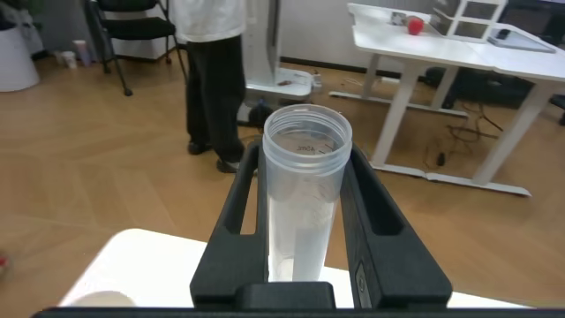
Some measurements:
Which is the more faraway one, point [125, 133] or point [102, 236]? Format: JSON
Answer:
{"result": "point [125, 133]"}
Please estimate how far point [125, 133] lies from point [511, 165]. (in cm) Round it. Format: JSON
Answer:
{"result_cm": 253}
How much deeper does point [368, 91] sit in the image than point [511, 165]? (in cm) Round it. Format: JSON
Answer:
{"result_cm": 53}
